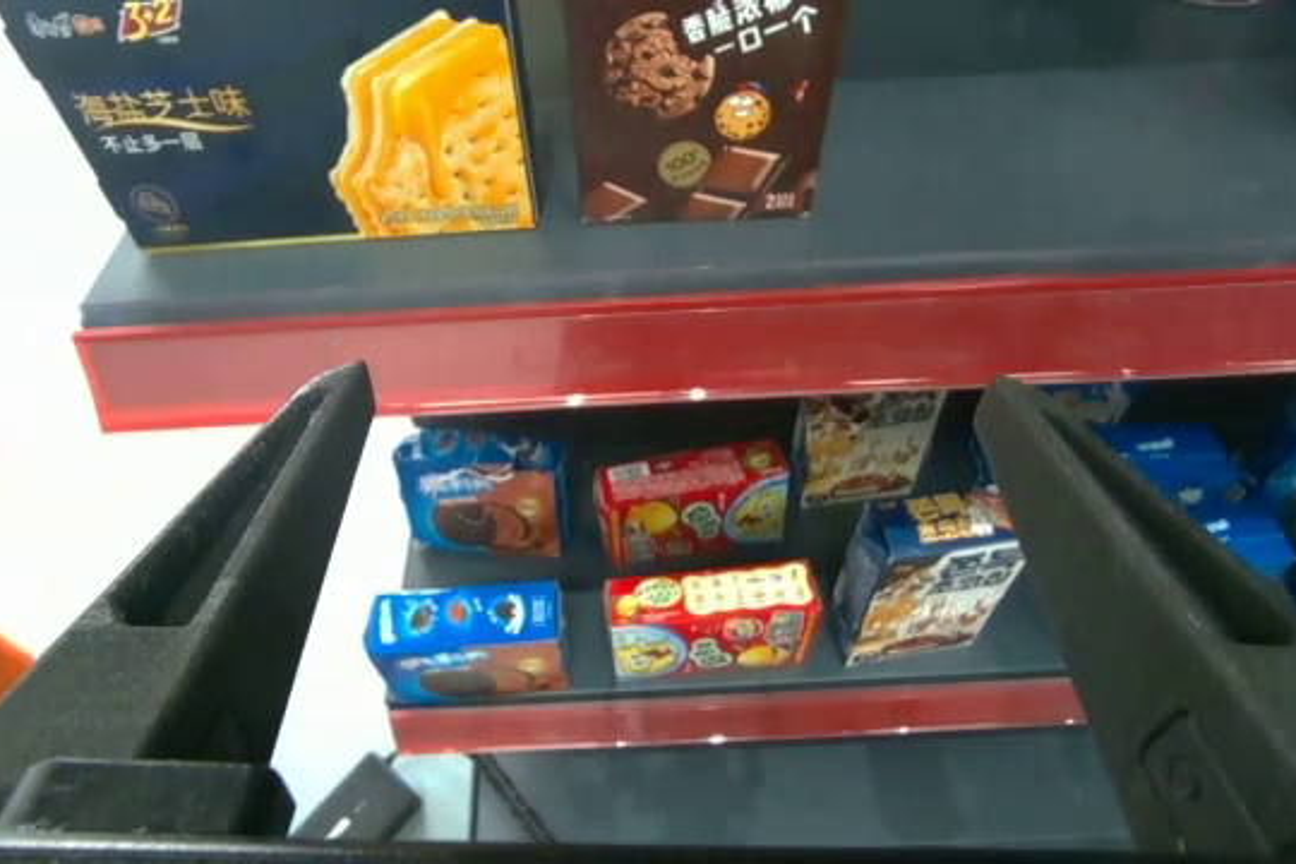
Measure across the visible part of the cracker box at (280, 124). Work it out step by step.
Real span ≈ 14.6 cm
Endpoints: (68, 124), (524, 124)
Span in pixels = 524 - 68 = 456 px
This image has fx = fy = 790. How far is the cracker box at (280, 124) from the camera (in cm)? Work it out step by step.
Depth = focal length * real span / span in pixels = 790 * 14.6 / 456 = 25.3 cm
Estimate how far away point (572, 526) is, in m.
0.640
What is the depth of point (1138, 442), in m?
0.560
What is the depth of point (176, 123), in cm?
25.1
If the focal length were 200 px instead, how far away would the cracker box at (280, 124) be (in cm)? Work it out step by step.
Depth = focal length * real span / span in pixels = 200 * 14.6 / 456 = 6.4 cm
